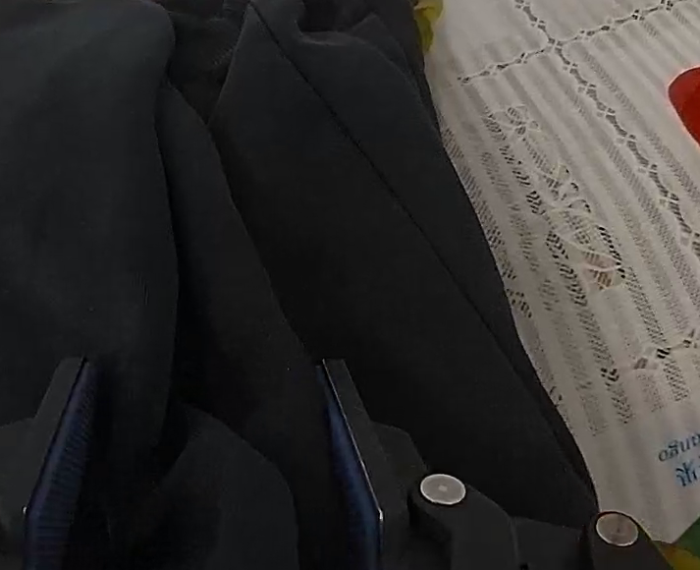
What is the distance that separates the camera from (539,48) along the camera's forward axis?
208 millimetres

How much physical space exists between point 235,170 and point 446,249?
0.058m

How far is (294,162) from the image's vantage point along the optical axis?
154 millimetres

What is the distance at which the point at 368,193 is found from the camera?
0.148 m

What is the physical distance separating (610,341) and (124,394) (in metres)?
0.117

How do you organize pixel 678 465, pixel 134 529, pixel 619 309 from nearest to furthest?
pixel 134 529 → pixel 678 465 → pixel 619 309

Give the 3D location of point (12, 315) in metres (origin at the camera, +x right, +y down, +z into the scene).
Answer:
(-0.078, 0.009, 0.127)

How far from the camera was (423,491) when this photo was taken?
3.28 inches

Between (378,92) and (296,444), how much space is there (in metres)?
0.098

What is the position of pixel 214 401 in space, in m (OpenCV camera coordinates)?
(-0.027, 0.024, 0.119)

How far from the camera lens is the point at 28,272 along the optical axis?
0.435 feet

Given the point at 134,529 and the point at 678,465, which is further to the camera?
the point at 678,465

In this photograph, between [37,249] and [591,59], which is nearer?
[37,249]

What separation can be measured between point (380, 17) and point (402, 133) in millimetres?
72

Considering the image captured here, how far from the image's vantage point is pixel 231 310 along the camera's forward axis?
0.128 meters

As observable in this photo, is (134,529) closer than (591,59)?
Yes

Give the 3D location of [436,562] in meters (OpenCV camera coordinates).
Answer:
(0.013, 0.037, 0.075)

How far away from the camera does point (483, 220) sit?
178mm

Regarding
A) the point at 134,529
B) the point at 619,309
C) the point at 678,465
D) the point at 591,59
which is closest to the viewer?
the point at 134,529

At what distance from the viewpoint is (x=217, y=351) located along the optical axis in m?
0.124

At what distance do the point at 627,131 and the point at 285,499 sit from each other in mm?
152

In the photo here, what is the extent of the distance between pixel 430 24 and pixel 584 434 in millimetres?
172

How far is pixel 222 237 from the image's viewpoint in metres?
0.137
